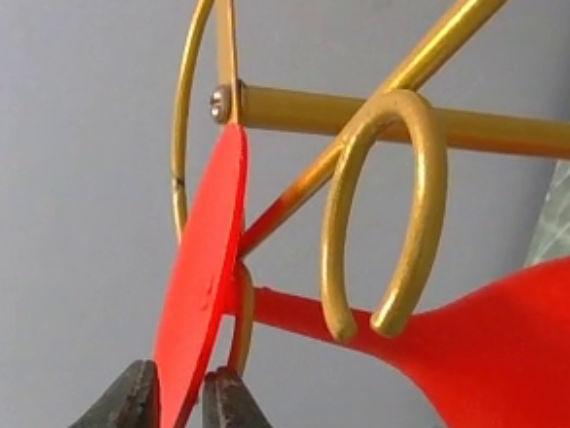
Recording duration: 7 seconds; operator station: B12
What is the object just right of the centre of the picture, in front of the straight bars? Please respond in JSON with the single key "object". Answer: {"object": "gold-coloured curved metal loop with an open end"}
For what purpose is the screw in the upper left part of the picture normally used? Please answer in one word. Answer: Fastening
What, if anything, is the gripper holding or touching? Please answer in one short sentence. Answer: The gripper has a thin, flat red piece between its dark fingers.
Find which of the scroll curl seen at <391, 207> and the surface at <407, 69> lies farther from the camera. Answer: It's the scroll curl seen at <391, 207>.
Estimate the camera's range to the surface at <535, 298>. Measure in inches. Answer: Maybe 7.1 in.
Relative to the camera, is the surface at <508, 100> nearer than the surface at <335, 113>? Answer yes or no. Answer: No.
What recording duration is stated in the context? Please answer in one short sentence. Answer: The stated recording duration is 7 seconds.
